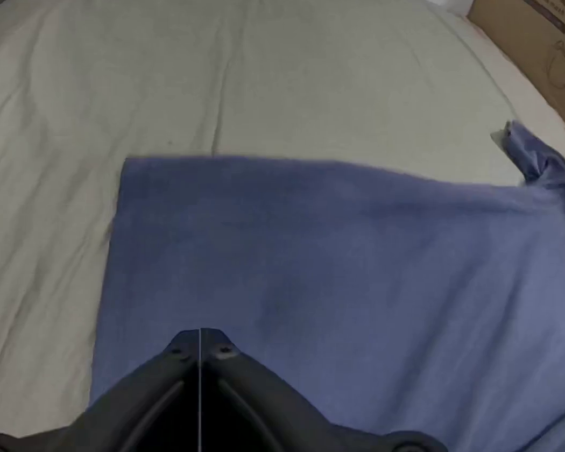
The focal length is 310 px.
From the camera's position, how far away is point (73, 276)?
0.156 m

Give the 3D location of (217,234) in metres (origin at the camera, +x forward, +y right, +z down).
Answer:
(0.196, -0.042, 0.006)

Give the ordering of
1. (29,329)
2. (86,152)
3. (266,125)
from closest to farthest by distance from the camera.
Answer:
(29,329)
(86,152)
(266,125)

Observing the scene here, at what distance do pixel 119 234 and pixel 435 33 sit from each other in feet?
2.414

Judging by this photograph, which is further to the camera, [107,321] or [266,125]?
[266,125]

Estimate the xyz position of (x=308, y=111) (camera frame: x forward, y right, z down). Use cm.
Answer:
(28.2, 2.8, -10.8)

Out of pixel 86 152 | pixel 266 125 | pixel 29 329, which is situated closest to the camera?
pixel 29 329

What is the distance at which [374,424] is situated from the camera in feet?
0.527

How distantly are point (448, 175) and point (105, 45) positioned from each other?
16.34 inches

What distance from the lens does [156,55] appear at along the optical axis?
0.942 ft

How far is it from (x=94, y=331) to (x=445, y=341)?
233 mm

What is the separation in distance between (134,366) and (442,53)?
654 millimetres

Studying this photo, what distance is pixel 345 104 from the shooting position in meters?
0.303

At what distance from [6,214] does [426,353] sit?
31.8 centimetres

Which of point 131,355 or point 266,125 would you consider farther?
point 266,125

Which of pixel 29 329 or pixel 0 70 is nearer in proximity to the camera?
pixel 29 329

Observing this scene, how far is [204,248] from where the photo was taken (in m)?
0.189

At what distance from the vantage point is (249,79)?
290 mm

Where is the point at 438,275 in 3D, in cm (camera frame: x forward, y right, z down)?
(22.4, 12.4, 3.9)

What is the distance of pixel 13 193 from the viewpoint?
168mm

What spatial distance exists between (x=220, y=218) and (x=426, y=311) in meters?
0.162

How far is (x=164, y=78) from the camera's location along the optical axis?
0.267m

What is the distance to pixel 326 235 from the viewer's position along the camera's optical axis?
0.217 meters
